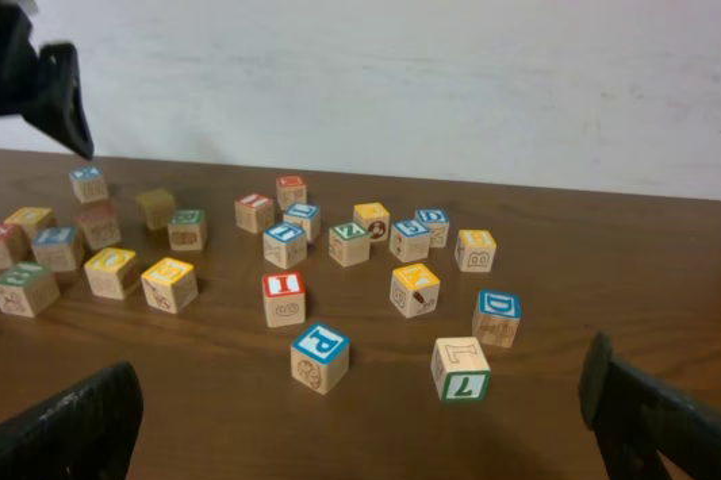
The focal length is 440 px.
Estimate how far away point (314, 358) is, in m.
0.284
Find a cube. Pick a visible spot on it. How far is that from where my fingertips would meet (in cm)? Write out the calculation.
Where the fingertips would meet: pixel (357, 402), depth ≈ 9.5 cm
Cube: pixel (322, 345), depth ≈ 29.3 cm
Forward = object depth - fingertip depth = 29.3 - 9.5 = 19.8 cm
Right of the fingertips ≈ -2.3 cm
Down from the fingertips ≈ 3.4 cm
Total distance = √(forward² + right² + down²) = √(19.8² + (-2.3)² + 3.4²) = 20.2 cm
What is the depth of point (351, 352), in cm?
33.1
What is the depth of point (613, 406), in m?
0.087
